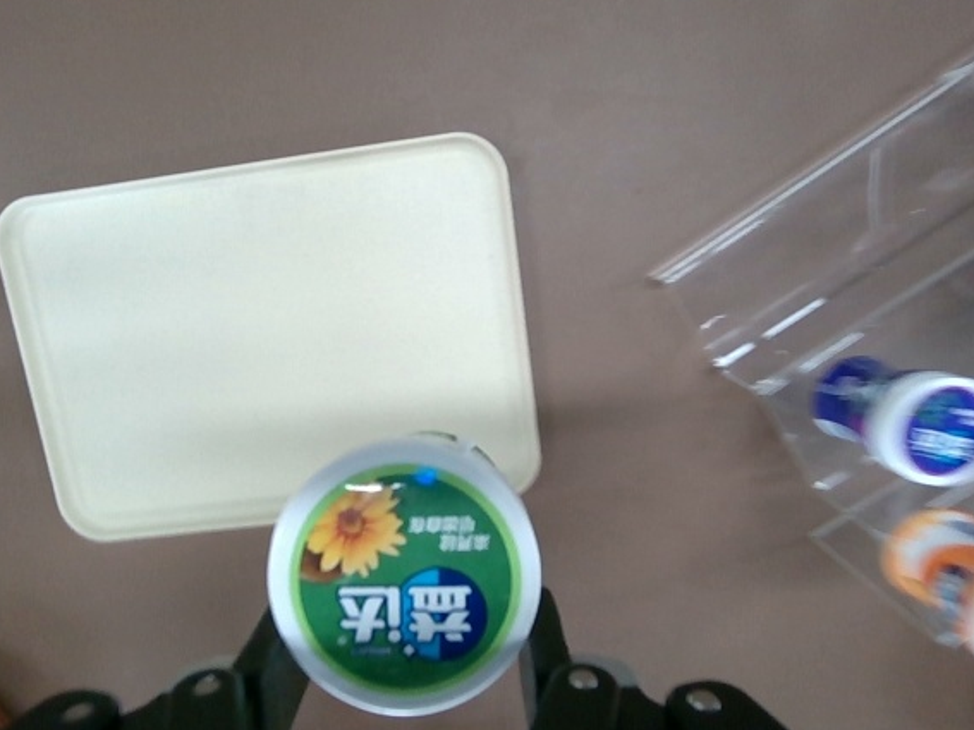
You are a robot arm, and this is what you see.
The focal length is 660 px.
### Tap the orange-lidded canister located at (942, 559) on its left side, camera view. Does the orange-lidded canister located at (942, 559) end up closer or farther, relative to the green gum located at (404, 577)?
farther

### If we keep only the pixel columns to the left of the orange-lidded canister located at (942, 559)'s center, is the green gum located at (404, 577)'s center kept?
yes

